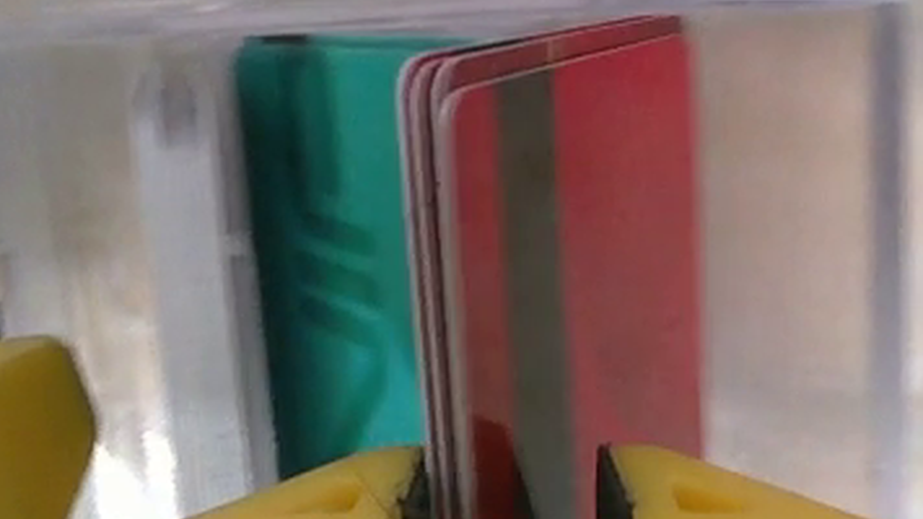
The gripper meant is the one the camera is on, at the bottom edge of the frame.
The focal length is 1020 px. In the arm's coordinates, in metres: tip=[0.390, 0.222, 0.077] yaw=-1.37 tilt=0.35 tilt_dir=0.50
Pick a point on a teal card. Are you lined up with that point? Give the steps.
Teal card: pixel (335, 258)
Going straight down, the gripper lands at: (520, 495)
Offset right in the picture ~ -0.026 m
Offset up in the picture ~ 0.014 m
Picture right, in the arm's axes = (cos(yaw), sin(yaw)) = (cos(-1.37), sin(-1.37)) = (0.199, -0.980)
Picture up, in the arm's axes = (-sin(yaw), cos(yaw)) = (0.980, 0.199)
Move = offset right * picture right + offset up * picture up = -0.026 * (0.199, -0.980) + 0.014 * (0.980, 0.199) = (0.009, 0.028) m
New position = tip + move = (0.390, 0.222) + (0.009, 0.028) = (0.399, 0.250) m
Distance to move = sqrt(0.009**2 + 0.028**2) = 0.029 m
Lined up (within 0.02 m)? 0.029 >= 0.02, so no
